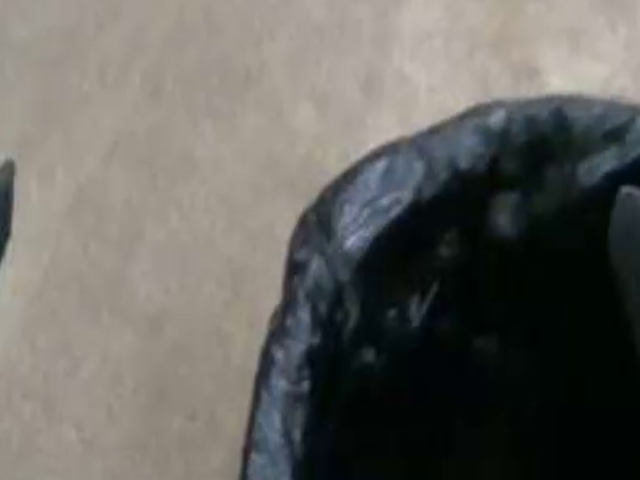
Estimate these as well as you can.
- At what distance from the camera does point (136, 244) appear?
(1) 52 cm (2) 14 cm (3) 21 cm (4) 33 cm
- (1) 52 cm
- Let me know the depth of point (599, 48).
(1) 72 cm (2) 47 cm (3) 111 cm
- (1) 72 cm
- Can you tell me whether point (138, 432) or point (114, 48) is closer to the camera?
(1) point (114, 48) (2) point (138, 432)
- (2) point (138, 432)
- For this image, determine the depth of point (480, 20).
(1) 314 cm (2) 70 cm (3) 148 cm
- (2) 70 cm
